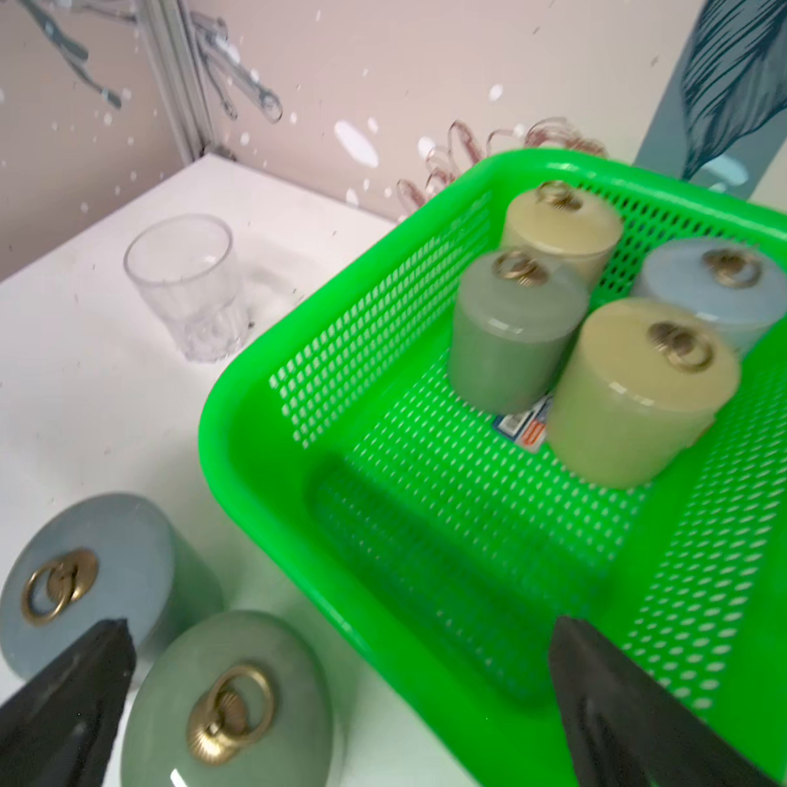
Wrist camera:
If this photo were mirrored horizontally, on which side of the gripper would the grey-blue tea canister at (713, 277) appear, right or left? left
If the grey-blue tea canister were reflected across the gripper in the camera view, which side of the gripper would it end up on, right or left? left
